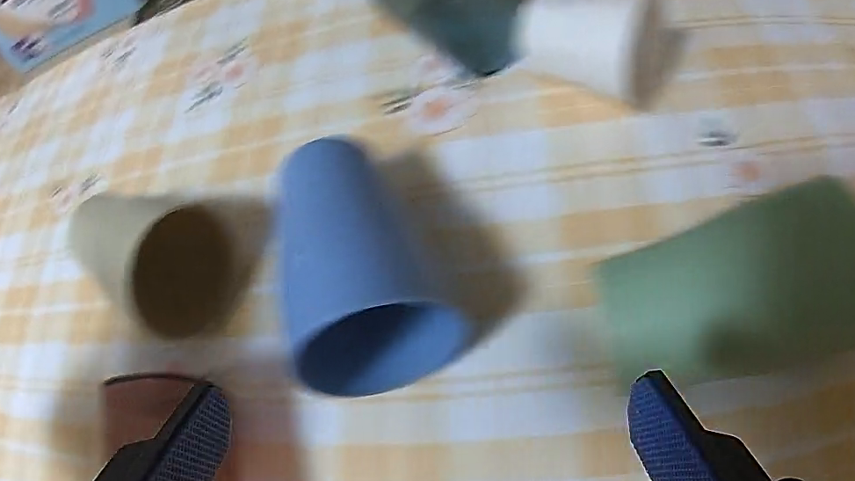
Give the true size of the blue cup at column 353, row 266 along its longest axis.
0.118 metres
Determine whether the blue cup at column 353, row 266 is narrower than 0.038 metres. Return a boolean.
false
